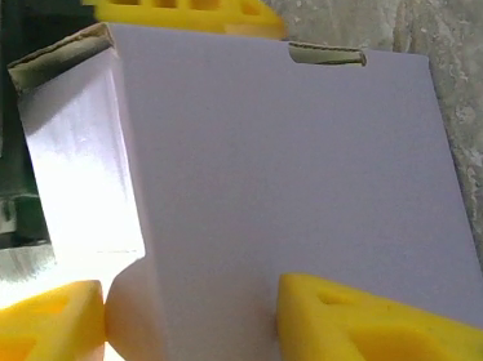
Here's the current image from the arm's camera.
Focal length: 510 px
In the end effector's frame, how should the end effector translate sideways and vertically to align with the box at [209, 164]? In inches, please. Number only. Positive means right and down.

(0.1, -0.8)

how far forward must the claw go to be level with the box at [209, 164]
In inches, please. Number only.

0.6

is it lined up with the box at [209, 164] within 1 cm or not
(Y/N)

N

